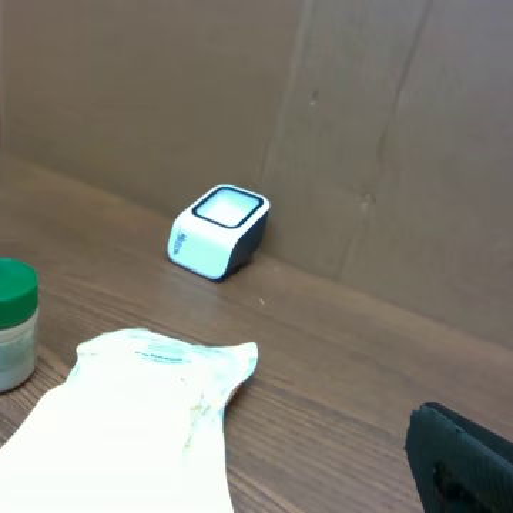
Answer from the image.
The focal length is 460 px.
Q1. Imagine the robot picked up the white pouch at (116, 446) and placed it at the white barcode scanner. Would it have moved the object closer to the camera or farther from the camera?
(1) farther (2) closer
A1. 1

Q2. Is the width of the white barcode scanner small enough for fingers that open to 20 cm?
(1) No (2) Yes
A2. 2

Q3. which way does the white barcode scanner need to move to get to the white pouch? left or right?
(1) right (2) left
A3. 2

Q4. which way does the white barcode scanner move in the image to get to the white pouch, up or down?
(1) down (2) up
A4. 1

